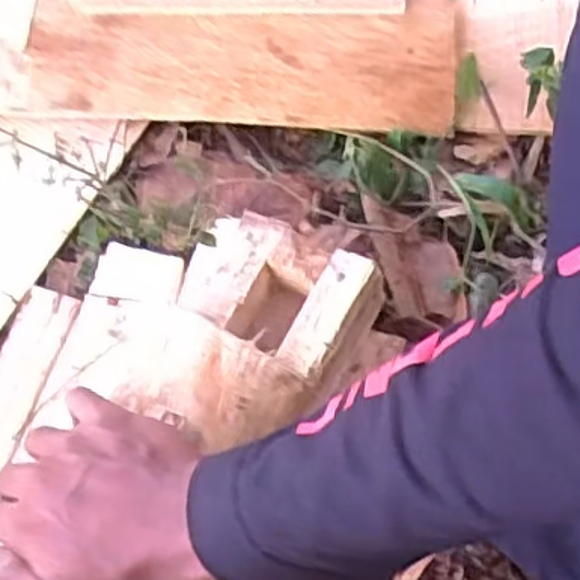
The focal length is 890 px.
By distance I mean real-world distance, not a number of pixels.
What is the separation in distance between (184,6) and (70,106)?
4.26 inches

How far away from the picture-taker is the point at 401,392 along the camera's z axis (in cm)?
32.7

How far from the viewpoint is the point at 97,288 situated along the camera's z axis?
0.588 metres

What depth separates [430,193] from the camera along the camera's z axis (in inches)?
23.78

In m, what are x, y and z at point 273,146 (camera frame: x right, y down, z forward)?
(-0.012, -0.105, 0.654)

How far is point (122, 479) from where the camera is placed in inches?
16.01

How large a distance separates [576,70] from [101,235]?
32.4cm

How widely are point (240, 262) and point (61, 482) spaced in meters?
0.169

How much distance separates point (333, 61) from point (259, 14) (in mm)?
63

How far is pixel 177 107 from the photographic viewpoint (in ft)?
2.091

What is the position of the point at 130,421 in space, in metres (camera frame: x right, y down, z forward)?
(-0.077, 0.063, 0.431)

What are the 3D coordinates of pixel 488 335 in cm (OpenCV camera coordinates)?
(6.9, 1.6, 30.4)

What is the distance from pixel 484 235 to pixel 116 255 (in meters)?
0.242

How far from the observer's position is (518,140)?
0.637 meters

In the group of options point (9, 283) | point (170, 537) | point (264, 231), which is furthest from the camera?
point (9, 283)

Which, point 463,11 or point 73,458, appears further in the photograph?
point 463,11

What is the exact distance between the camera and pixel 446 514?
31.9 centimetres

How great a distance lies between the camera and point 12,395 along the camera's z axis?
55.8cm

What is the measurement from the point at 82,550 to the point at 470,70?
15.90 inches

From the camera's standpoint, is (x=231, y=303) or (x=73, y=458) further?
(x=231, y=303)

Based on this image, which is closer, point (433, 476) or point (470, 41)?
point (433, 476)

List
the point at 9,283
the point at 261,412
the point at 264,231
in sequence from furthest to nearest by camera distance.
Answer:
the point at 9,283
the point at 264,231
the point at 261,412

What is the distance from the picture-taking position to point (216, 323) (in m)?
0.503
